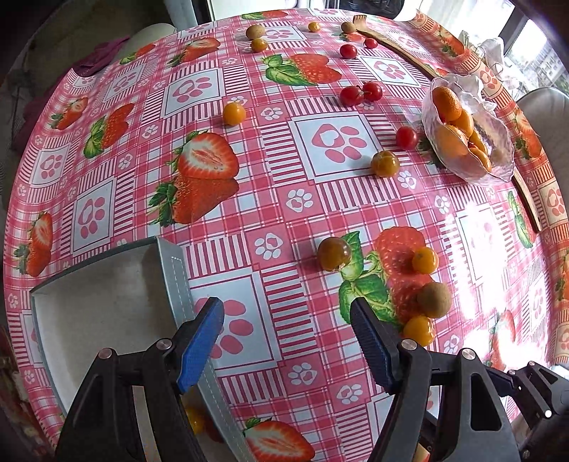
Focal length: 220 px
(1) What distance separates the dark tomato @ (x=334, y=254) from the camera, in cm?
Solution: 13.4 centimetres.
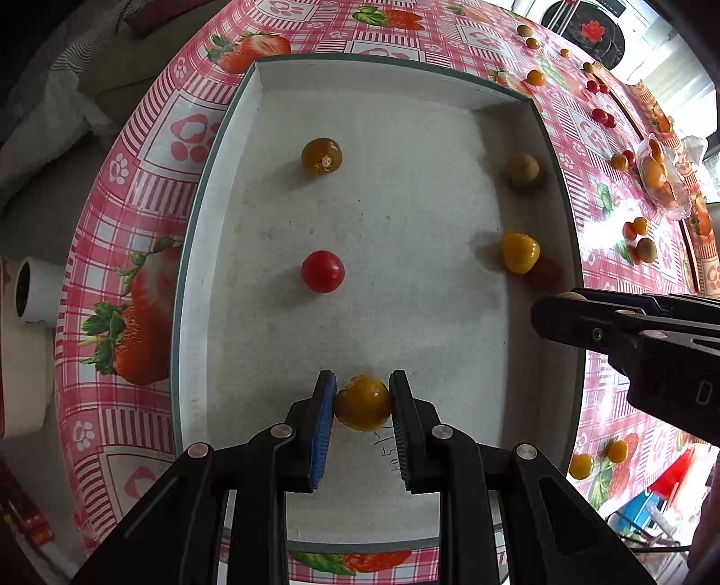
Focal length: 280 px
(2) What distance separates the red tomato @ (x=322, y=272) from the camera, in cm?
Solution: 12.6 centimetres.
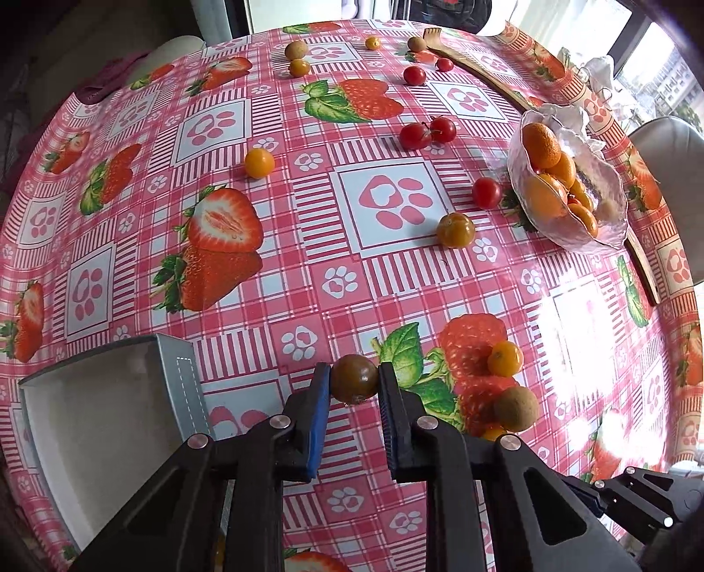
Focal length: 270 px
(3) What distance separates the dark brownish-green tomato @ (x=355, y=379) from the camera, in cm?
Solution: 11.2 centimetres.
